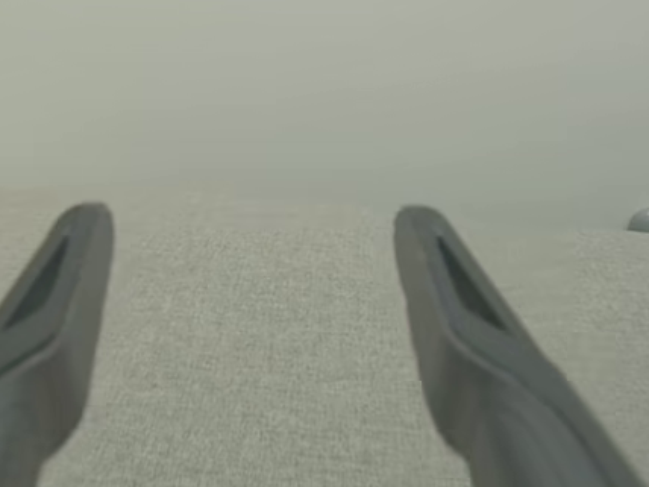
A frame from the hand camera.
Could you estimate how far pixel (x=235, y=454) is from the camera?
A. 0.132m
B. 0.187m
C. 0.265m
C
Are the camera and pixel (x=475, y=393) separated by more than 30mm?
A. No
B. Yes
B
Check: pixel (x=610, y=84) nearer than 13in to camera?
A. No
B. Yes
A
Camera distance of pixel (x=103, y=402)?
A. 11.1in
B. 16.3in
A
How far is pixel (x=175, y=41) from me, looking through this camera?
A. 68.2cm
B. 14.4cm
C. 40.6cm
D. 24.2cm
A
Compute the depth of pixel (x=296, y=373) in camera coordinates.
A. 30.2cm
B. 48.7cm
A
